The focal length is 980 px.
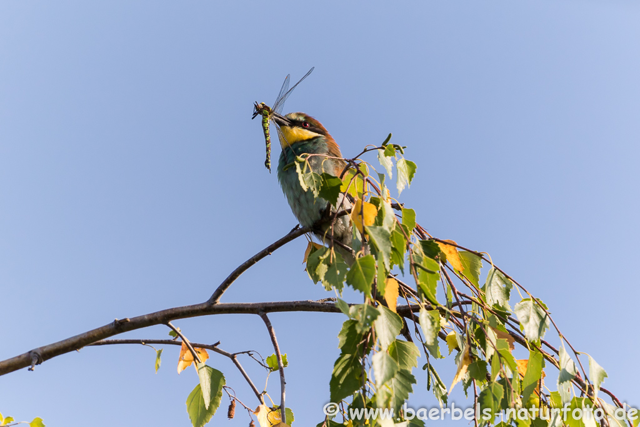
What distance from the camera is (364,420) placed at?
3.29m

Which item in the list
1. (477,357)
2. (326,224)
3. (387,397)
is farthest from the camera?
(326,224)

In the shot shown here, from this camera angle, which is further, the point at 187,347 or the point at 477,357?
the point at 187,347

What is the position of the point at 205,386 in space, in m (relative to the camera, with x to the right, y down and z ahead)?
(-0.46, 0.70, 3.96)

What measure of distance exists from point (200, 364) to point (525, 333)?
1.37 metres

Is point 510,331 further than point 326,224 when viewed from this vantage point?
No

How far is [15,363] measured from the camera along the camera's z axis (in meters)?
4.52

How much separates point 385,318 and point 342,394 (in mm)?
401

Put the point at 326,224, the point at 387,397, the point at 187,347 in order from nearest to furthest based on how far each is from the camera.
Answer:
1. the point at 387,397
2. the point at 187,347
3. the point at 326,224

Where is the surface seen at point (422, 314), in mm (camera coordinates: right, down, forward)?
(329, 326, 3152)

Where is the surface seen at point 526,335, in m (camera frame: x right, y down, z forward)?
(0.73, 0.43, 3.46)

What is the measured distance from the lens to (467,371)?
11.0 feet

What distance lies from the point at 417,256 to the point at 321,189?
799 mm

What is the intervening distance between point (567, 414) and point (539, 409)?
0.17 m

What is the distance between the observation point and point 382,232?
2.98 meters

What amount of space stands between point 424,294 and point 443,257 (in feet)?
1.83

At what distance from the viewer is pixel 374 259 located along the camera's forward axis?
9.75 feet

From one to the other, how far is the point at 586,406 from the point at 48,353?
244 centimetres

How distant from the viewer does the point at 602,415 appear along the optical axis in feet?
12.1

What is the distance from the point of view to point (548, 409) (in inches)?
147

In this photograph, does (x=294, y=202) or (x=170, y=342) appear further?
(x=294, y=202)

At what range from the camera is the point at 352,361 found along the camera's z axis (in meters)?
3.10

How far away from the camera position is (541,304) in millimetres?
3609
